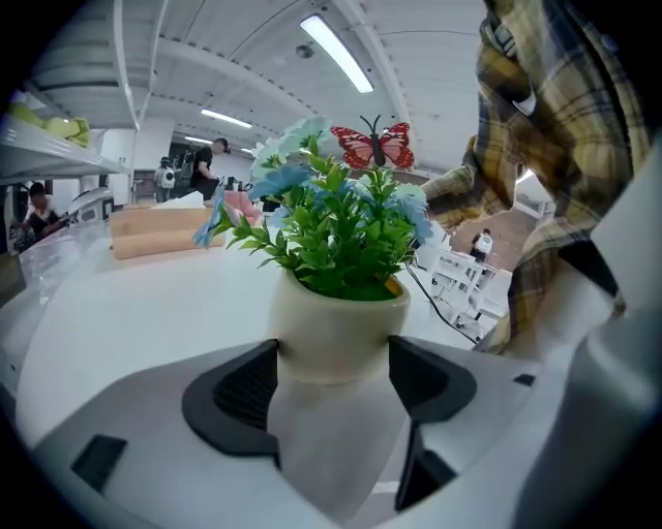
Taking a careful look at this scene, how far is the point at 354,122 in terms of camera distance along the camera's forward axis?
105.67 inches

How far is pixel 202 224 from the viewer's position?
0.248 metres

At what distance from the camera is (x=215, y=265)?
0.228 m

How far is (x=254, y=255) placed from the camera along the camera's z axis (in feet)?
0.987

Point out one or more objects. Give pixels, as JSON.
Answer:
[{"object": "flower pot", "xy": [333, 329]}]

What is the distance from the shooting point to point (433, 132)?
2159mm
